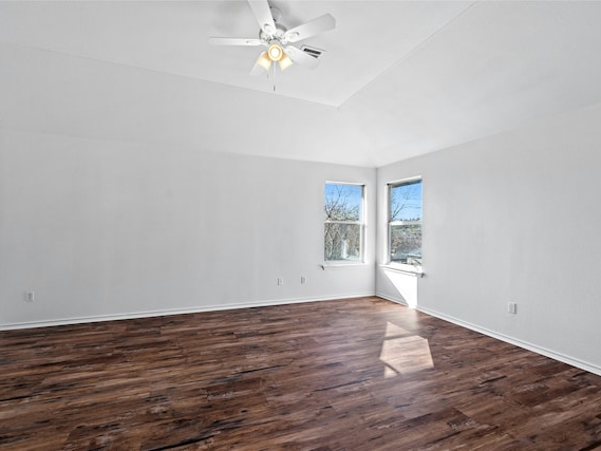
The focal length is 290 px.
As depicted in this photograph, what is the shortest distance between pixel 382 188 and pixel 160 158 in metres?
3.79

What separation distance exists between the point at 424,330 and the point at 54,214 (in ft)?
16.1

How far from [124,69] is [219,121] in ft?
3.92

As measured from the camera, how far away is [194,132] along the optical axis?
4.11 meters

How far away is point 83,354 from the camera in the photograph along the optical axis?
2877 mm

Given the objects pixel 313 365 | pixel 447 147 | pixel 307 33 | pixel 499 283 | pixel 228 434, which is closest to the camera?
pixel 228 434

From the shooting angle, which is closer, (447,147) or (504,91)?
(504,91)

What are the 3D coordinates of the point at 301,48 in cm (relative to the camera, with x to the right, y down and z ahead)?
(1, -151, 247)

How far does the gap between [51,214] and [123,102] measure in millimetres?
1700

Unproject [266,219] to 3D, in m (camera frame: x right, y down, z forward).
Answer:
(-0.56, -0.10, 4.81)

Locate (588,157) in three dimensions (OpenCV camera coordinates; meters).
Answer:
(2.69, -0.63, 2.72)

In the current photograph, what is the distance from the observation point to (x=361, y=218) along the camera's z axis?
560 cm

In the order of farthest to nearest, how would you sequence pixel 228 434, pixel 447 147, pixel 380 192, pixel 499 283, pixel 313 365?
pixel 380 192 → pixel 447 147 → pixel 499 283 → pixel 313 365 → pixel 228 434

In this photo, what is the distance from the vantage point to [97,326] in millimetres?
3654

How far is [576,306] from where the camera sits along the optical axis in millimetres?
2792

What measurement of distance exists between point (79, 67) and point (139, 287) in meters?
2.75

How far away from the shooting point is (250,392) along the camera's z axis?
2.24 meters

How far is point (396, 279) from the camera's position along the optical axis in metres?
5.05

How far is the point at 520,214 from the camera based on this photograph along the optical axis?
326 cm

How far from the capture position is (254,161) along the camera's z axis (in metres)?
4.73

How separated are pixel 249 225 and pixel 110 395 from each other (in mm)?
2890

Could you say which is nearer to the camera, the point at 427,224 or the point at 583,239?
the point at 583,239
